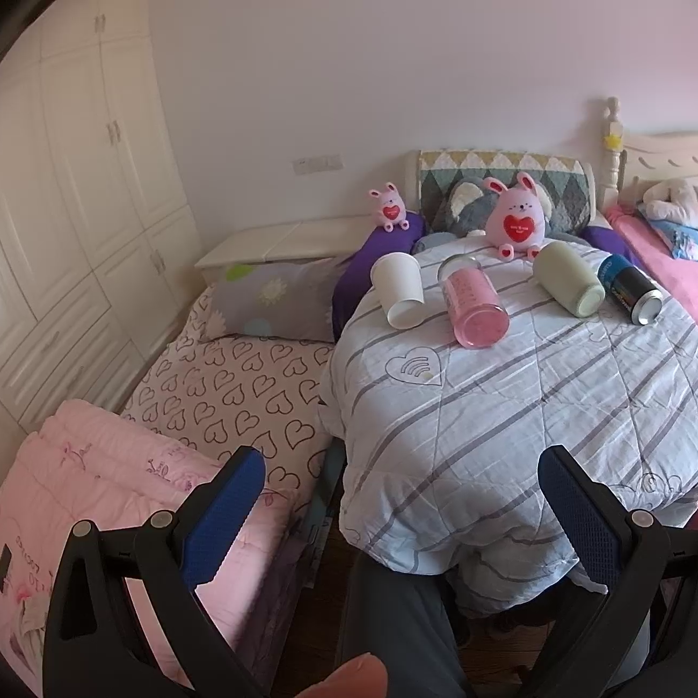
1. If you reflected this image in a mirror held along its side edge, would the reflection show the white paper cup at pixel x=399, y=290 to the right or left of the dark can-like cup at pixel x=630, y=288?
right
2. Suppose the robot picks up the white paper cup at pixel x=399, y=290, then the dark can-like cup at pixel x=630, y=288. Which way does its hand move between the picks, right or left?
right
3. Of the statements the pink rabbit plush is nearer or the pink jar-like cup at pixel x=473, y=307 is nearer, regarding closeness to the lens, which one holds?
the pink jar-like cup is nearer
